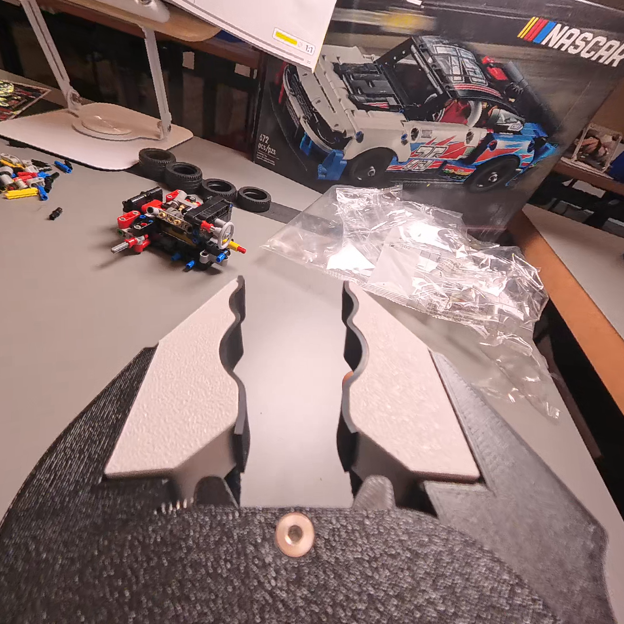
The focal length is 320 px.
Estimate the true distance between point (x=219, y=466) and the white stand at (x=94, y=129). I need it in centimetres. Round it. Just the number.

53

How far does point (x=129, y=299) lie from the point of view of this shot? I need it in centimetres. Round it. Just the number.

24

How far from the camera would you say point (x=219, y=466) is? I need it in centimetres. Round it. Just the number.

7

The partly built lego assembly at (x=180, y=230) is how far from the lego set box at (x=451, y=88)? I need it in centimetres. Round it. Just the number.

34

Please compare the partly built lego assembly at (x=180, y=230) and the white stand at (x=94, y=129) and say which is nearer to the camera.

partly built lego assembly

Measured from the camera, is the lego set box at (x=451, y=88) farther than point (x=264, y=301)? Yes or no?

yes

